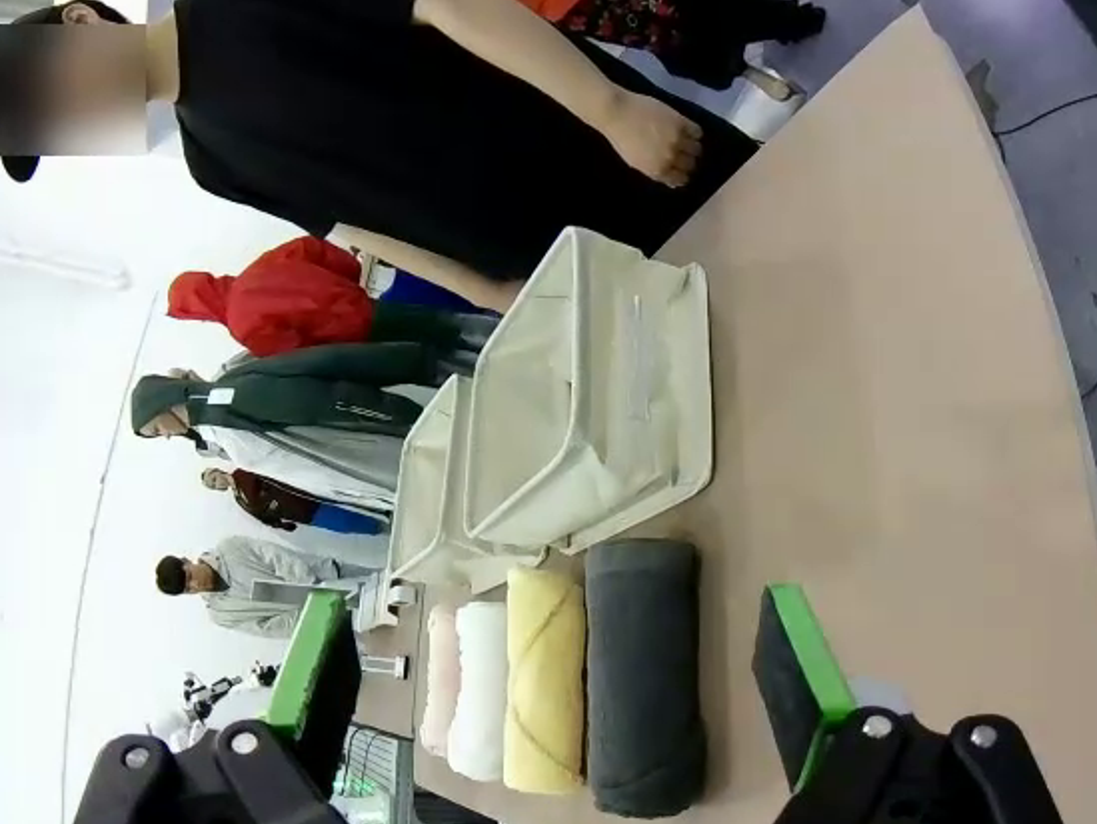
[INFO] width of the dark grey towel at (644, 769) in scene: 8.2 centimeters
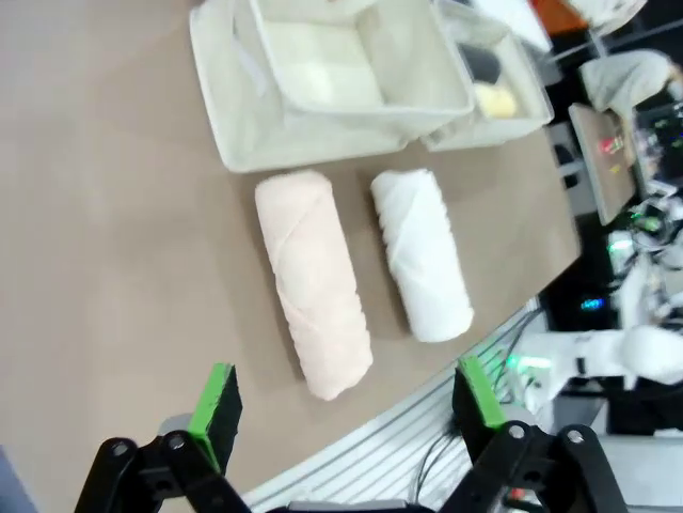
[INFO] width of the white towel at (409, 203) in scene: 8.3 centimeters
